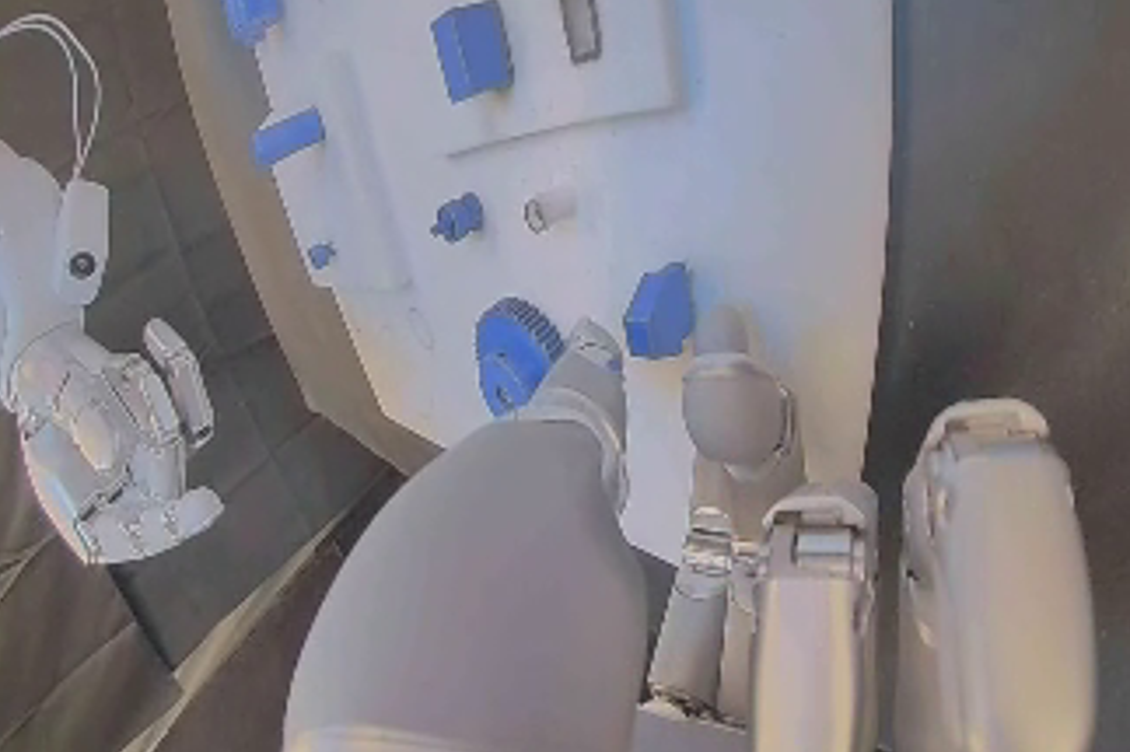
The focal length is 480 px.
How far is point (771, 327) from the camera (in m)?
0.133
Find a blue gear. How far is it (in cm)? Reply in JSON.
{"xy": [519, 341], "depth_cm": 18.5}
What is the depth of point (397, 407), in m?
0.343
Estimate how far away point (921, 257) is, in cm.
10.0
